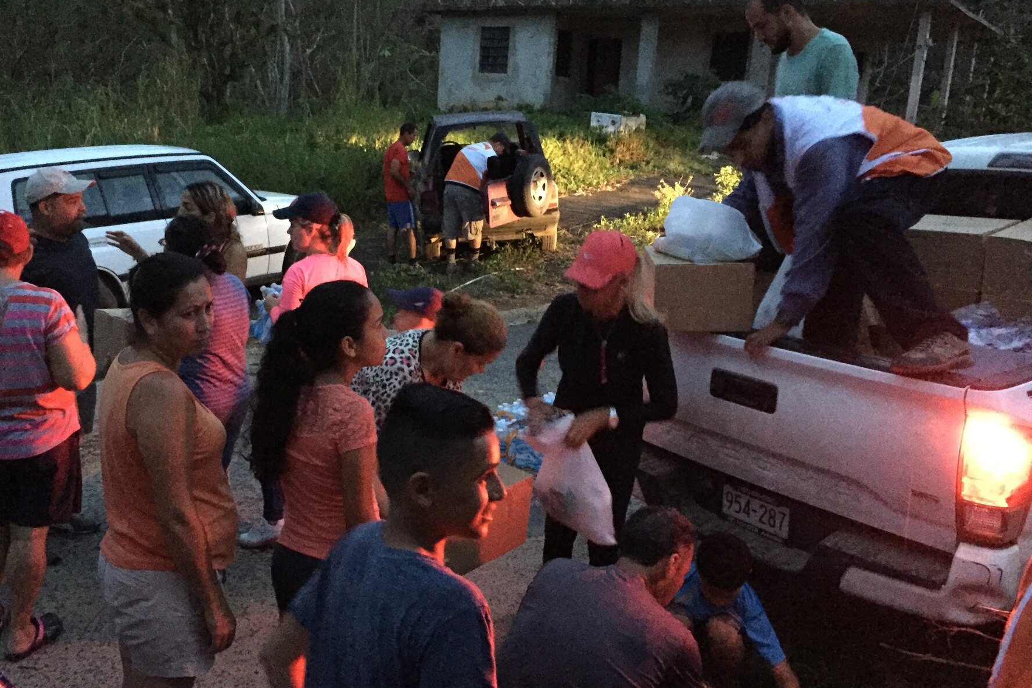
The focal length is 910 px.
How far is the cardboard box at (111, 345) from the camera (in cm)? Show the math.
Opposite edges: (105, 308), (100, 379)
Real size ~ 38.0 cm
Size in pixels = sqrt((105 - 100)**2 + (379 - 308)**2) = 71 px
Depth = focal length * real size / size in pixels = 910 * 38.0 / 71 = 487.0 cm
